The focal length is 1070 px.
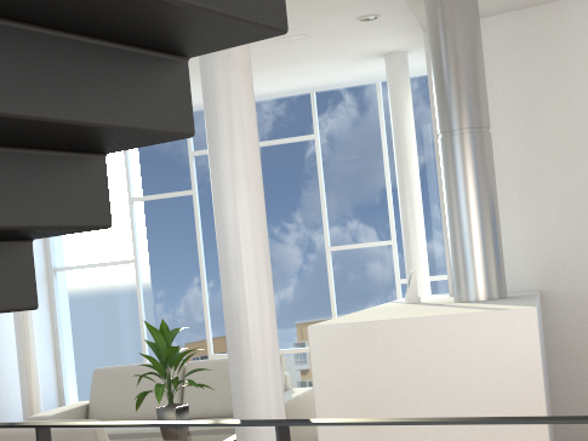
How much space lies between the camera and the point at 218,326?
27.5 feet

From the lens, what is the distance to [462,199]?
4610mm

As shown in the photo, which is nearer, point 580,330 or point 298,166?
point 580,330

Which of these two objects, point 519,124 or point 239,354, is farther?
point 519,124

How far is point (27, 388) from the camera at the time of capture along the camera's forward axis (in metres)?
7.60

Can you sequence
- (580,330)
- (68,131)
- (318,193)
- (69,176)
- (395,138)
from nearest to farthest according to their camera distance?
(68,131) < (69,176) < (580,330) < (395,138) < (318,193)

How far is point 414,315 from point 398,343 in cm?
16

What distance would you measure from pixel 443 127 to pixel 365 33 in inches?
75.6

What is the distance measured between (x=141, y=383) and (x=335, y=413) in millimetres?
3178

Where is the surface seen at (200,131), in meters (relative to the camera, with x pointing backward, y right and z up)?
(-8.47, -0.74, 0.70)

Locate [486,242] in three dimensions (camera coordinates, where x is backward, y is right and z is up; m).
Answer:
(-4.59, 0.80, -0.10)

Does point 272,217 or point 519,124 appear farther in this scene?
point 272,217

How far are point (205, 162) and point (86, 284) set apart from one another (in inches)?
55.2

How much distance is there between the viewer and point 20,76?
1823 mm

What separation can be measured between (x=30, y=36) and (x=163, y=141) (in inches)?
19.1

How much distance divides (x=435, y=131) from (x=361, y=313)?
4.88 ft

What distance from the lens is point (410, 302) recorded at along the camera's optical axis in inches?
200

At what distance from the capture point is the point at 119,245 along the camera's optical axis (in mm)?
8594

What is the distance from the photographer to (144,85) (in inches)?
84.2

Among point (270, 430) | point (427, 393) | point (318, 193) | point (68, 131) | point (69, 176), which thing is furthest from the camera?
point (318, 193)

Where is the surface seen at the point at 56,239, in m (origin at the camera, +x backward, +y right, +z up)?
(-8.72, -1.95, -0.15)

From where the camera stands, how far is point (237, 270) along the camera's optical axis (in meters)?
3.01

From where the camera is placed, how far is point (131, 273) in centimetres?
856
